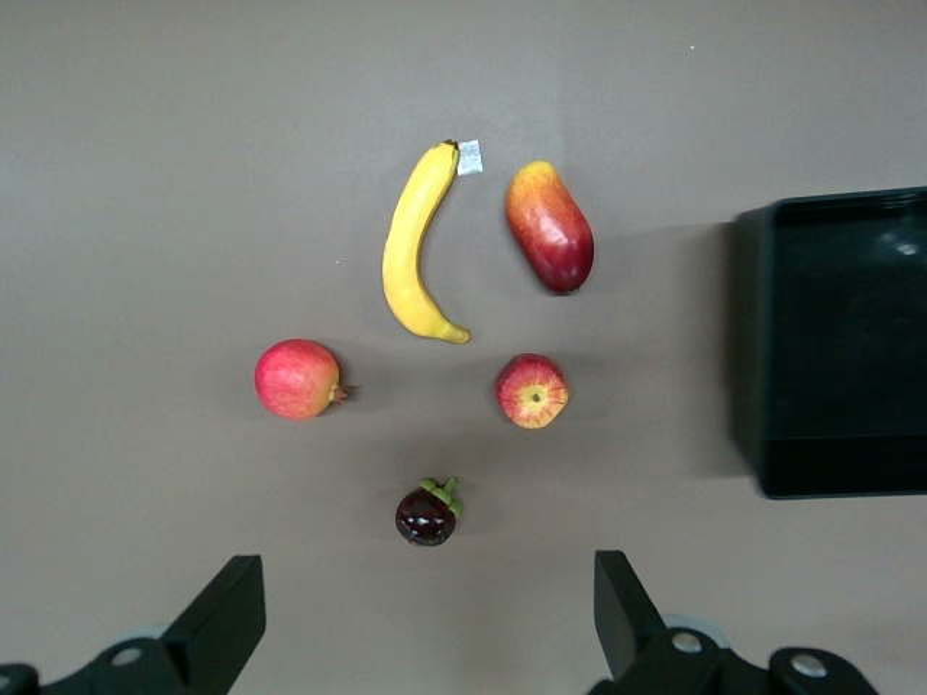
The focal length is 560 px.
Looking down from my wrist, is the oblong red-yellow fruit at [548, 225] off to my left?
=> No
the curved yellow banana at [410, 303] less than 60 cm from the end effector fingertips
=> Yes
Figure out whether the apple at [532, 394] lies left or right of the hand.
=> Right
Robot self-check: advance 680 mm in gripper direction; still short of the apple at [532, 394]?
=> No
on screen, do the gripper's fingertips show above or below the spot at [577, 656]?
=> Above
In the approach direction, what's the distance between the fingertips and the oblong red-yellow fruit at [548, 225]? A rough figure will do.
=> Around 13 in
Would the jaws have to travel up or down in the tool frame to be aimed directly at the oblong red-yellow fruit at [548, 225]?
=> Up
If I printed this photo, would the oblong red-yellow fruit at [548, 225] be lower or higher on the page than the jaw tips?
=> Higher
